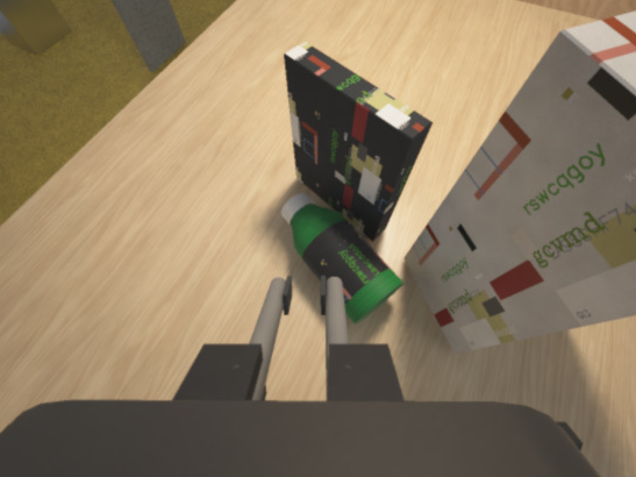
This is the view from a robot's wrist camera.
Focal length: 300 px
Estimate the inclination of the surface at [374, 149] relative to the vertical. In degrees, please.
0°
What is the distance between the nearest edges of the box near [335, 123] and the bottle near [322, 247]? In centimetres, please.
1.3cm
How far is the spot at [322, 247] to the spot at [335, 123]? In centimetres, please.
9.1cm
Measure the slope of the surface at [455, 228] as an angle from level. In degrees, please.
90°
